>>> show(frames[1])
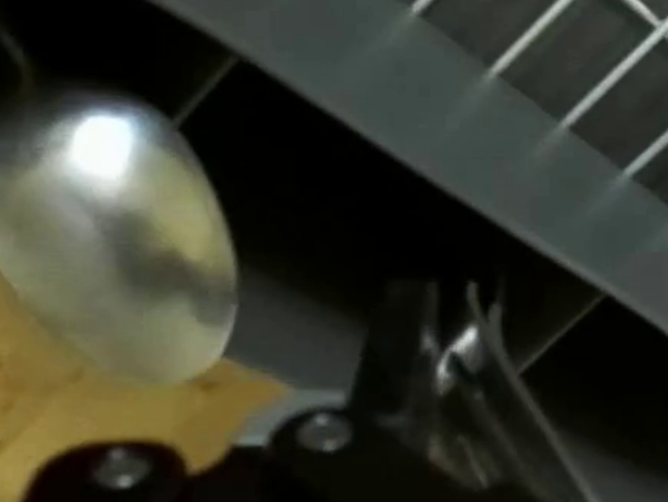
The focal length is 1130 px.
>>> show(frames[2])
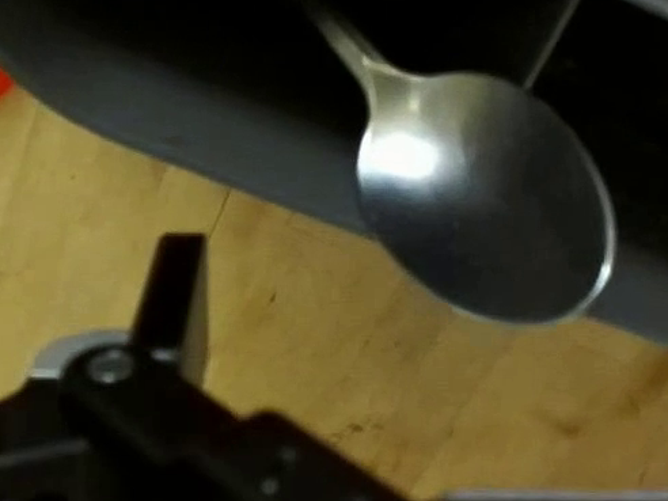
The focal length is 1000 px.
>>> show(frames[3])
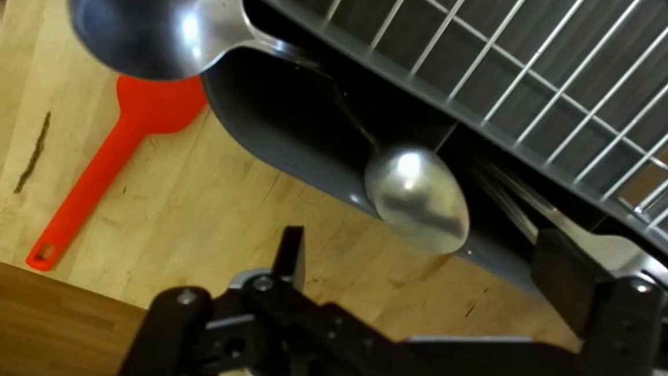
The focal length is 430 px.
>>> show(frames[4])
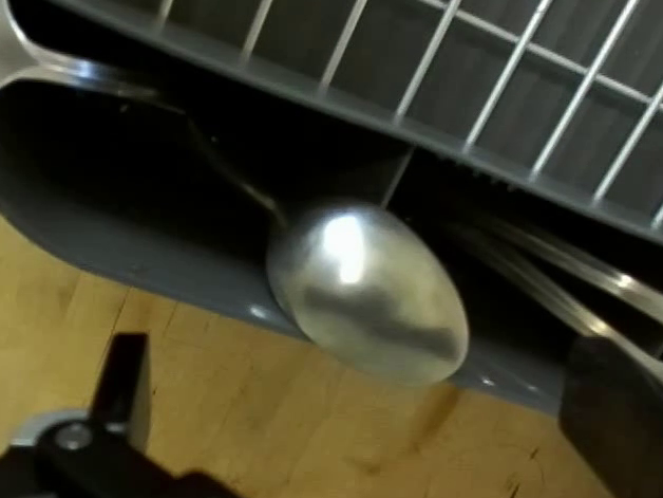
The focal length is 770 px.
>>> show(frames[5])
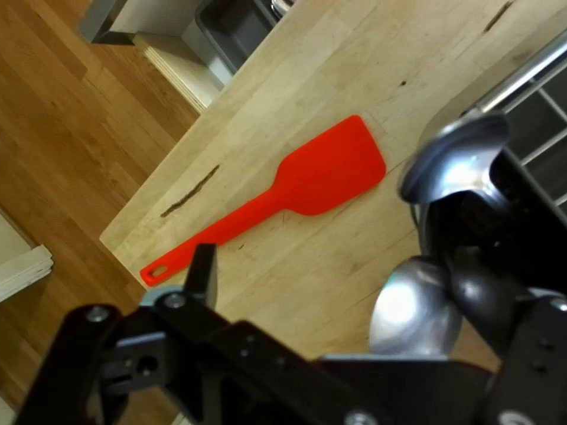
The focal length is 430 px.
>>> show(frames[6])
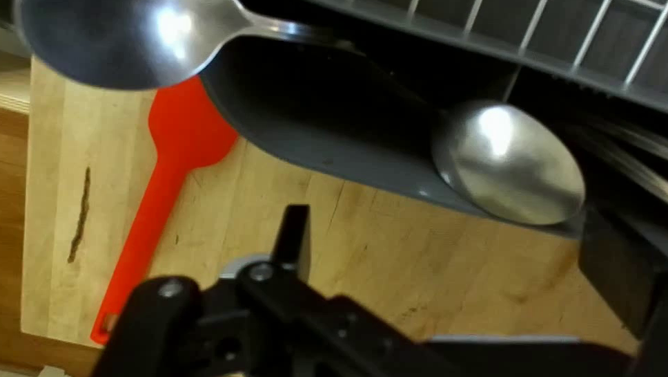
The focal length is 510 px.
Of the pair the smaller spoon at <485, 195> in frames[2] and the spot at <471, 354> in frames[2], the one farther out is the spot at <471, 354> in frames[2].
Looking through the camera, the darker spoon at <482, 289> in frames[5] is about 14.3 cm away.
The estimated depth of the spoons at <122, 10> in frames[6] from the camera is 11.8 cm.
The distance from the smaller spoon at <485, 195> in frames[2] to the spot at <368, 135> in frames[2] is 2.3 cm.
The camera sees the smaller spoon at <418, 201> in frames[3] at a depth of 16.8 cm.
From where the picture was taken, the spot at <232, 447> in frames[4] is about 38.8 cm away.
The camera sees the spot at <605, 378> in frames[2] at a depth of 38.3 cm.
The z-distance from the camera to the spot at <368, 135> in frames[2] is 16.9 cm.
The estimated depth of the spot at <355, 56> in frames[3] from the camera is 15.3 cm.
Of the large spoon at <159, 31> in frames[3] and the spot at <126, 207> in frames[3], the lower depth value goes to the large spoon at <159, 31> in frames[3].
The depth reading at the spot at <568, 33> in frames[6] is 25.4 cm.
